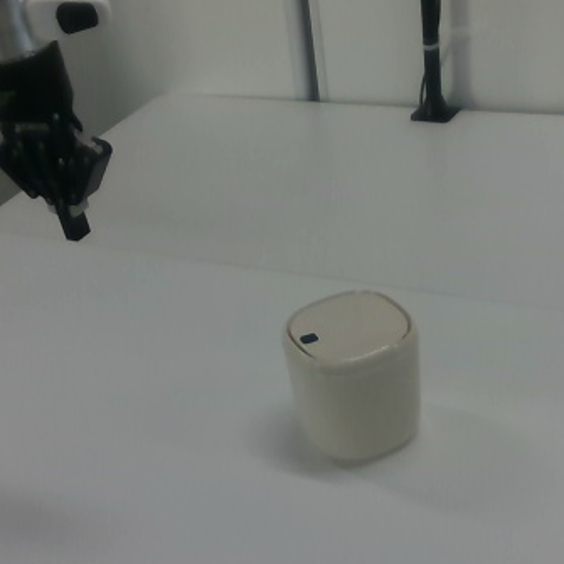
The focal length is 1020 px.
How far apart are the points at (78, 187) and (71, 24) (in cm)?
14.1
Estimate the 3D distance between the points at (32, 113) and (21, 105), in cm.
1.2
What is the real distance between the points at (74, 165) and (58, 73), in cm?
9.0
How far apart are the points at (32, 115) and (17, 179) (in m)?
0.096
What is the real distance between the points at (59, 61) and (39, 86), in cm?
3.1
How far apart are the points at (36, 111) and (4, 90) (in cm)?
3.1
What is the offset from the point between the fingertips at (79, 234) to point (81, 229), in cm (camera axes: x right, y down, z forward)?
0.5, -0.3, -1.7
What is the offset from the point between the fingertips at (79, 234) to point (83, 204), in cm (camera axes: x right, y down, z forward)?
0.7, -2.6, -2.1
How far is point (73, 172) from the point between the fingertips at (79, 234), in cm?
6.5
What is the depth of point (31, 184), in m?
0.931
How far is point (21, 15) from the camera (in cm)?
81.2
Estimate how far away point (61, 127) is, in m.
0.871
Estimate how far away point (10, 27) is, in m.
0.812
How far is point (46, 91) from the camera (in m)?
0.852
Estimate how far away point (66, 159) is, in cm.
89.2
